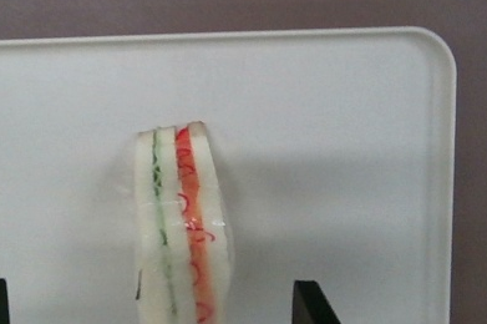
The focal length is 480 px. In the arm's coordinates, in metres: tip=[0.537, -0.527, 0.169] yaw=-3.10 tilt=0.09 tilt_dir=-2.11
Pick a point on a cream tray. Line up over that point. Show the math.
Cream tray: at (13, 151)
Going straight down, the gripper lands at: (157, 207)
Gap right in the image ≈ -0.096 m
Gap up in the image ≈ 0.027 m
Image right, in the arm's axes = (cos(yaw), sin(yaw)) = (cos(-3.10), sin(-3.10)) = (-0.999, -0.042)
Image up, in the arm's axes = (-sin(yaw), cos(yaw)) = (0.042, -0.999)
Move = gap right * image right + gap up * image up = -0.096 * (-0.999, -0.042) + 0.027 * (0.042, -0.999) = (0.097, -0.023) m
New position = tip + move = (0.537, -0.527) + (0.097, -0.023) = (0.634, -0.550) m
Length of the move = sqrt(0.097^2 + (-0.023)^2) = 0.100 m
Lined up before the move (within 0.02 m)? 0.100 >= 0.02, so no
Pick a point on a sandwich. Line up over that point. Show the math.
Sandwich: at (181, 244)
Going straight down, the gripper lands at: (157, 207)
Gap right in the image ≈ 0.013 m
Gap up in the image ≈ -0.019 m
Image right, in the arm's axes = (cos(yaw), sin(yaw)) = (cos(-3.10), sin(-3.10)) = (-0.999, -0.042)
Image up, in the arm's axes = (-sin(yaw), cos(yaw)) = (0.042, -0.999)
Move = gap right * image right + gap up * image up = 0.013 * (-0.999, -0.042) + (-0.019) * (0.042, -0.999) = (-0.014, 0.018) m
New position = tip + move = (0.537, -0.527) + (-0.014, 0.018) = (0.523, -0.509) m
Length of the move = sqrt((-0.014)^2 + 0.018^2) = 0.023 m
Lined up before the move (within 0.02 m)? 0.023 >= 0.02, so no
